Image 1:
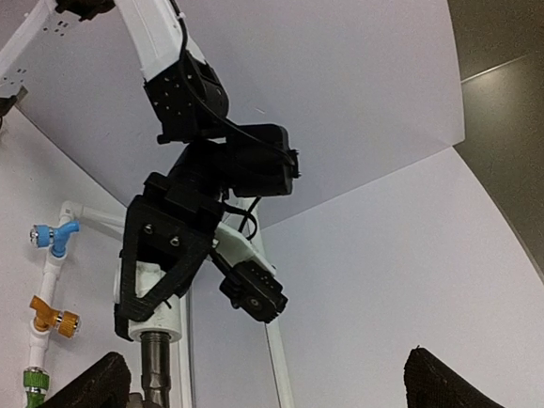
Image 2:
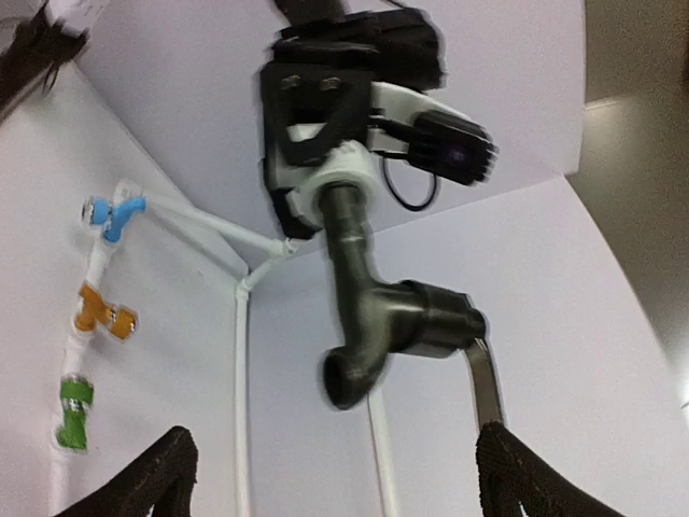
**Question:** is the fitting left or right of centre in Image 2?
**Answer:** Left.

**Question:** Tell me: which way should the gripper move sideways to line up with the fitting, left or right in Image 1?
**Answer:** Left.

